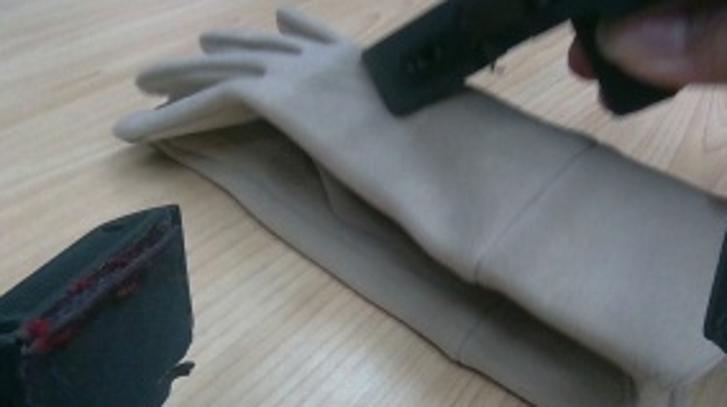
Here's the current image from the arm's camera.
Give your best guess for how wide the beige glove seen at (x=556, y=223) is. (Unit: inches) About 3.0 inches
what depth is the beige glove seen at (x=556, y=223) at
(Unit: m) About 0.155 meters
